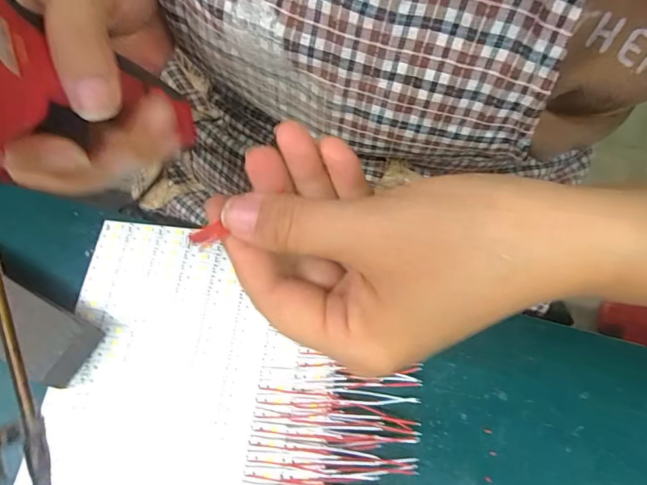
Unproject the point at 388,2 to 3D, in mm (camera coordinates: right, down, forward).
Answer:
(24, -89, 162)

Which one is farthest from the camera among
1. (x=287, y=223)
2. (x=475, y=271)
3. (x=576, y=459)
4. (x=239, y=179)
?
(x=239, y=179)

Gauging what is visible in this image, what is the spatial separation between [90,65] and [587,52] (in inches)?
7.42

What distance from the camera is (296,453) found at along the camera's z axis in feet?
0.645

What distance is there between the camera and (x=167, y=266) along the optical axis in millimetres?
238

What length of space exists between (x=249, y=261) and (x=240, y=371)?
0.267 feet

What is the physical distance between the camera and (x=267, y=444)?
0.653 ft

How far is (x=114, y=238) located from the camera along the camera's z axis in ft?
0.808

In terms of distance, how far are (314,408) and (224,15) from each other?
7.13 inches

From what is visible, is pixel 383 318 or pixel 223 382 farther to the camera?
pixel 223 382

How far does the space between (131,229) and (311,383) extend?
5.27 inches

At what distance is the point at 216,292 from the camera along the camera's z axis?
23.1cm

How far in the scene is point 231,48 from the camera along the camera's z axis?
0.200 meters

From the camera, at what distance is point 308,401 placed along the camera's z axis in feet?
0.675

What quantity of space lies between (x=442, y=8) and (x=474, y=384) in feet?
0.552

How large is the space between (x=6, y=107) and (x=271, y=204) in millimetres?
92

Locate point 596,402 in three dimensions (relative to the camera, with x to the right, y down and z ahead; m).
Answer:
(0.137, 0.081, 0.205)

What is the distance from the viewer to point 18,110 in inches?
5.96

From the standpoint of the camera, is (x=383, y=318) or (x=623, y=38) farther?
(x=623, y=38)

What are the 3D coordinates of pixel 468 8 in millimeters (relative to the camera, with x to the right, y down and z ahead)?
(53, -85, 157)

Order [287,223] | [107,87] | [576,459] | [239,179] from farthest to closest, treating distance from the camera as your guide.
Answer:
[239,179], [576,459], [107,87], [287,223]

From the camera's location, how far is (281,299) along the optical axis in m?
0.153

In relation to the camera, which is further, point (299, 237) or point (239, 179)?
point (239, 179)
